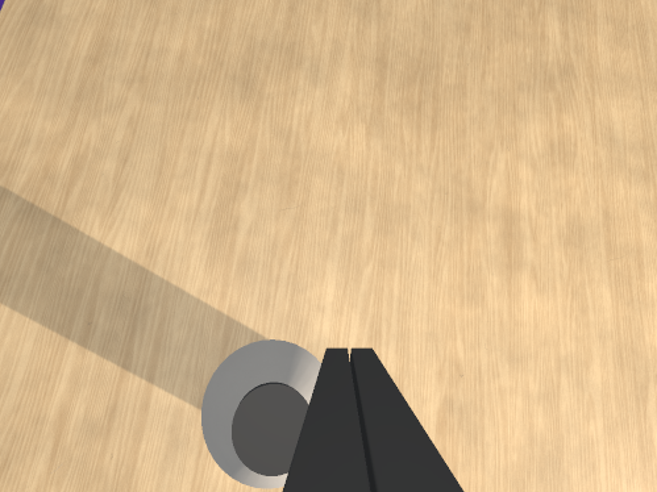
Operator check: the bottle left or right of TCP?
It's left for the bottle.
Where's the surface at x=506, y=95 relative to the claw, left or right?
Right for the surface at x=506, y=95.
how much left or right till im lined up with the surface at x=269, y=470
About 2.6 centimetres left, I think.
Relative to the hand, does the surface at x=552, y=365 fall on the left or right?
Right!
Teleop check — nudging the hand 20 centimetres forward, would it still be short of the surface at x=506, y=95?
Yes.
